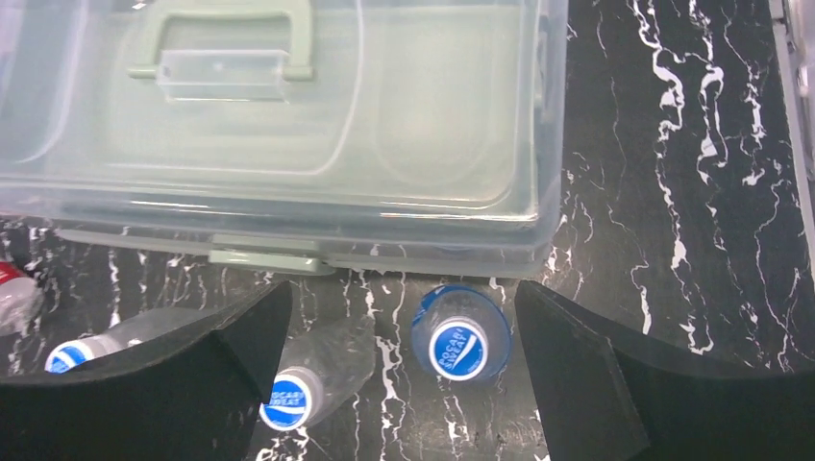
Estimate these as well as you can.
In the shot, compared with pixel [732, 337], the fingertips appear higher.
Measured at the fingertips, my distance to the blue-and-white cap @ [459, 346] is 0.076 m.
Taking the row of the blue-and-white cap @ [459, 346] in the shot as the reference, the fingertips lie above it.
